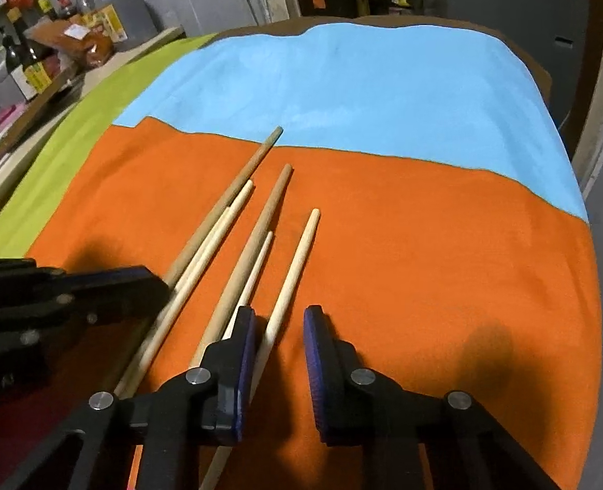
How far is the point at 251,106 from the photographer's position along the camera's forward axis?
205 millimetres

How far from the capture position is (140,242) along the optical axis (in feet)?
0.524

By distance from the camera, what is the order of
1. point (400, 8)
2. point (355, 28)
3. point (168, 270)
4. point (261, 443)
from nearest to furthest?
point (261, 443)
point (168, 270)
point (355, 28)
point (400, 8)

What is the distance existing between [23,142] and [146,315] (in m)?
0.494

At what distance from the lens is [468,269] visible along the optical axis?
0.115 m

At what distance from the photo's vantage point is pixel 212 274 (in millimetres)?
140

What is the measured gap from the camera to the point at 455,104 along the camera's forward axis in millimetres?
162

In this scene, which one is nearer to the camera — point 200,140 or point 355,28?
point 200,140

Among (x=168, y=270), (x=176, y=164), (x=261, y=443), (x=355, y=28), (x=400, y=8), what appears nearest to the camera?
(x=261, y=443)

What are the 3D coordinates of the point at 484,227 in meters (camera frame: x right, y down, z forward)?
(0.079, -0.007, 0.121)

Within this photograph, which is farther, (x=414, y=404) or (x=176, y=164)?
(x=176, y=164)

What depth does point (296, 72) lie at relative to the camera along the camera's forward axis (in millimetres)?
215

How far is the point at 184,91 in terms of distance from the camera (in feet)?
0.754

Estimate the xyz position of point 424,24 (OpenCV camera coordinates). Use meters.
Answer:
(0.122, -0.205, 0.232)

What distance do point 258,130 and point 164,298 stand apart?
0.387ft

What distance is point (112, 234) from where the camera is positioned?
167 millimetres

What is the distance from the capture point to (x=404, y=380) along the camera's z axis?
100mm

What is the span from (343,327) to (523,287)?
0.075m

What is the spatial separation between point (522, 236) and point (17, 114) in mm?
1006

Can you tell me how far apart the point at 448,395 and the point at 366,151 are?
0.126m

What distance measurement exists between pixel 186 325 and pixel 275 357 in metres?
0.043

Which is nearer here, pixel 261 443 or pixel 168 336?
pixel 261 443

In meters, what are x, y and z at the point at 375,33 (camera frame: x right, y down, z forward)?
(0.069, -0.184, 0.230)
